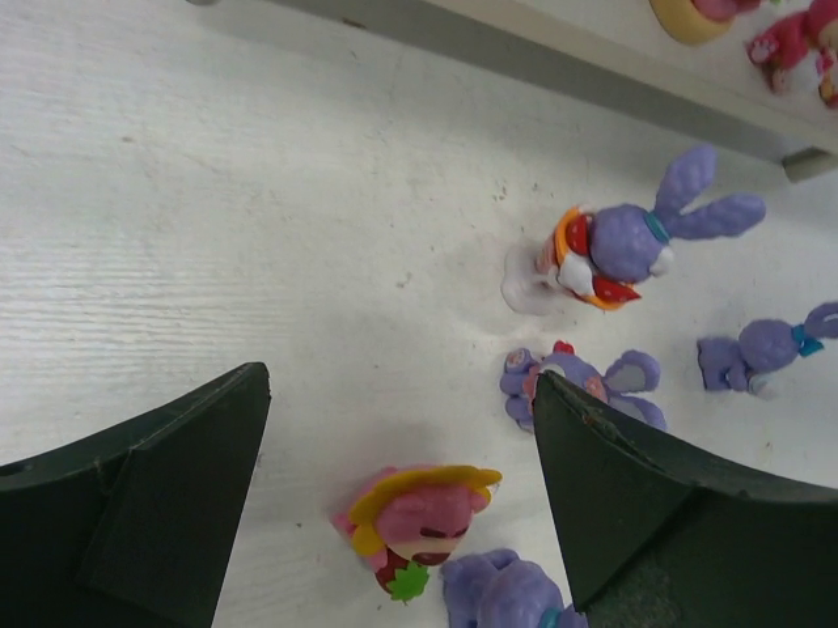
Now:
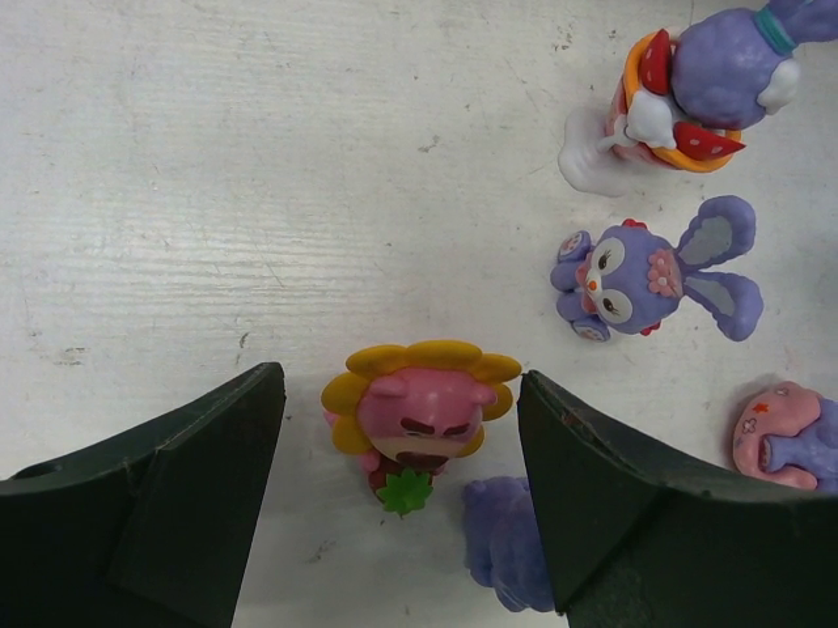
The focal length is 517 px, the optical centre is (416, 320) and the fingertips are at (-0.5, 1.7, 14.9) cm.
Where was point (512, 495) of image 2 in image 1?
[488, 571]
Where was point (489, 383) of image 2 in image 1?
[480, 491]
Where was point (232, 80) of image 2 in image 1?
[244, 232]
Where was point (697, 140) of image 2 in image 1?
[609, 291]
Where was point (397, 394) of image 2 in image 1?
[417, 509]
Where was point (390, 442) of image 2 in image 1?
[407, 546]
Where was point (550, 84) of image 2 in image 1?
[492, 227]
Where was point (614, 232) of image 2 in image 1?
[555, 358]
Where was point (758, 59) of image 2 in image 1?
[649, 245]
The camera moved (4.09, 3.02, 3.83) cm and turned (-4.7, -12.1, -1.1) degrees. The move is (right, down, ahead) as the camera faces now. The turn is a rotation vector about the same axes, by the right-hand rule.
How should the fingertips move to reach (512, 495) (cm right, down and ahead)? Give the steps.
Same point in image 1: (488, 571)
Lens distortion: small
With the camera's turn undone = (488, 571) rotated by (4.7, 12.1, 1.1) degrees = (595, 534)
Disparity in x = 595 - 512 = 83 px
Pixels from centre = 595 - 416 = 179 px
Depth = (focal length * move right - pixels from centre * move ahead) / disparity = (517 * 4.09 - 179 * 3.83) / 83 = (2114.53 - 685.57) / 83 = 1428.96 / 83 = 17.2 cm
Right of the camera = (x - centre x) * depth / focal length = (512 - 416) * 17.2 / 517 = 3.2 cm
Down from the camera = (y - centre y) * depth / focal length = (495 - 320) * 17.2 / 517 = 5.8 cm
From the fingertips = (right, down, depth) - fingertips = (3.2, 5.8, 17.2) - (-0.5, 1.7, 14.9) = (3.7, 4.1, 2.3) cm
Would closing now pinch that exact spot? no
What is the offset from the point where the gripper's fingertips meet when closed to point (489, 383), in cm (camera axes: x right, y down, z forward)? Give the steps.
Same point in image 1: (480, 491)
Lens distortion: small
With the camera's turn undone = (480, 491) rotated by (4.7, 12.1, 1.1) degrees = (590, 454)
Disparity in x = 590 - 489 = 101 px
Pixels from centre = 590 - 416 = 174 px
Depth = (focal length * move right - pixels from centre * move ahead) / disparity = (517 * 4.09 - 174 * 3.83) / 101 = (2114.53 - 666.42) / 101 = 1448.11 / 101 = 14.3 cm
Right of the camera = (x - centre x) * depth / focal length = (489 - 416) * 14.3 / 517 = 2.0 cm
Down from the camera = (y - centre y) * depth / focal length = (383 - 320) * 14.3 / 517 = 1.7 cm
From the fingertips = (right, down, depth) - fingertips = (2.0, 1.7, 14.3) - (-0.5, 1.7, 14.9) = (2.5, 0.0, -0.6) cm
Would closing now pinch that exact spot? maybe
